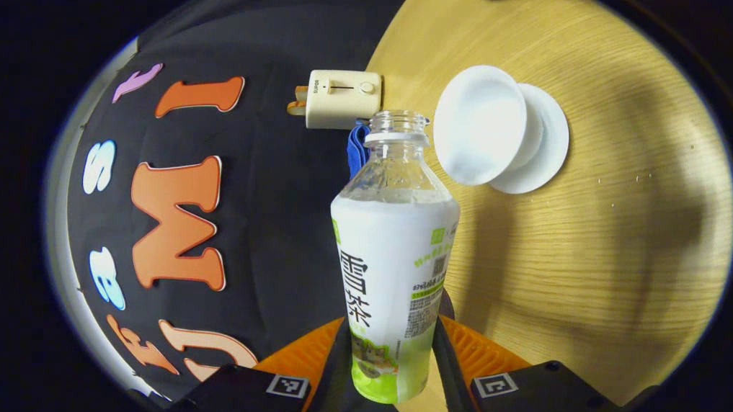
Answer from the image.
how far away is the spot at pixel (385, 299) from the camera in this shot
About 86 millimetres.
Does the spot at pixel (249, 206) appear deeper in the image than the spot at pixel (295, 69)?
No.
Given the spot at pixel (473, 346) and the spot at pixel (256, 269), return the one closer to the camera.
The spot at pixel (473, 346).
